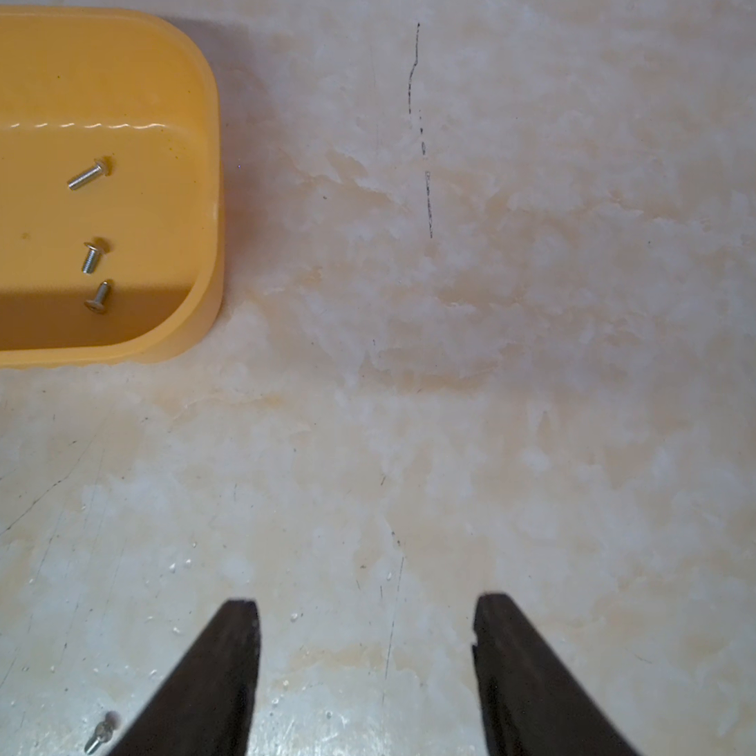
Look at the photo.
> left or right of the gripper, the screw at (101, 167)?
Hmm, left.
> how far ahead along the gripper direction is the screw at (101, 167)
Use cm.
Close to 23.3 cm.
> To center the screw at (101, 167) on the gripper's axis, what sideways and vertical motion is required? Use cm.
Move the gripper 15.5 cm to the left and 6.6 cm up.
